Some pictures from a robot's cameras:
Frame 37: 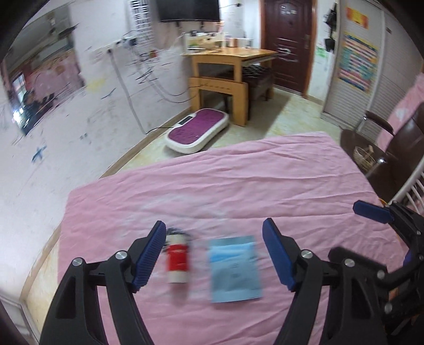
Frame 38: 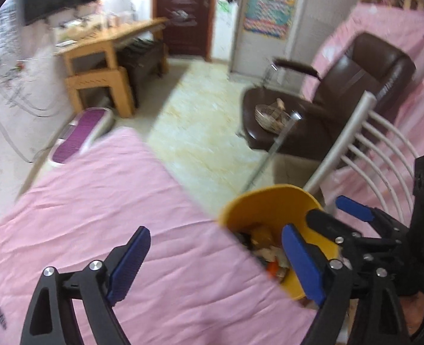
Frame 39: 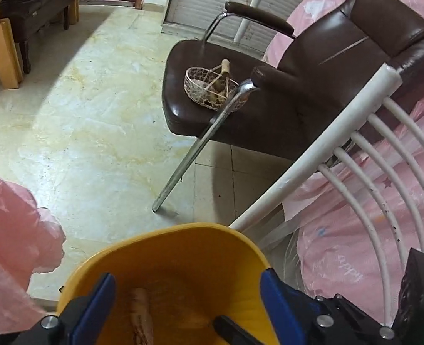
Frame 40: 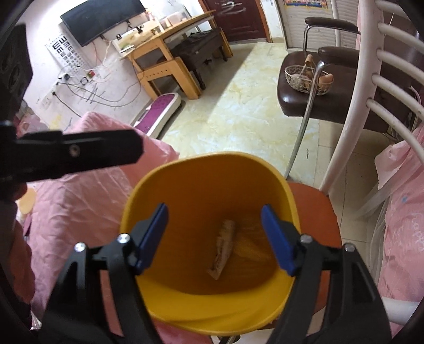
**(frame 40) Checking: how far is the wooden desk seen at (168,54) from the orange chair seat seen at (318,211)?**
Approx. 148.9 centimeters.

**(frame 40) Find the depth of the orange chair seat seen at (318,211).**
Approx. 29.7 centimeters.

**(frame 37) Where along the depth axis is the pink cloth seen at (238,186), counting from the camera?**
Approx. 22.8 centimeters.

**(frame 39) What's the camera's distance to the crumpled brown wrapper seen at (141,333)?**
Approx. 27.4 centimeters.

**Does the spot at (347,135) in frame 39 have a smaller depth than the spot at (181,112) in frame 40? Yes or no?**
Yes.

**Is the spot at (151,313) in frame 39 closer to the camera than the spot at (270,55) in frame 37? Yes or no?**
Yes.

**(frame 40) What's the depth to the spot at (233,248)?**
Approx. 29.2 centimeters.

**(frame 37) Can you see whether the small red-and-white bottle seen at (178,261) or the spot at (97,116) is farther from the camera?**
The spot at (97,116).

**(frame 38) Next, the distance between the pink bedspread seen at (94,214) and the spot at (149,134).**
Approx. 124.4 centimeters.

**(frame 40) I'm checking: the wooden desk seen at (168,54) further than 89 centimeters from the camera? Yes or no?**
Yes.

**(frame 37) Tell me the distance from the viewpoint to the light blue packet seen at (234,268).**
Approx. 15.0 centimeters.

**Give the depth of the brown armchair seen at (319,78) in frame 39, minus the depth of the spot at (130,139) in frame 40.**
64.8 centimeters.

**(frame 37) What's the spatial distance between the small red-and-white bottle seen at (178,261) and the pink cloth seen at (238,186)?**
Approx. 13.0 centimeters.

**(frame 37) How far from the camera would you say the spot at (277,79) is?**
Approx. 225.3 centimeters.

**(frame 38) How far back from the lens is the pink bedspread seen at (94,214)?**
Approx. 16.9 centimeters.

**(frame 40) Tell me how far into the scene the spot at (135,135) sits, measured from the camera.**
Approx. 7.8 centimeters.

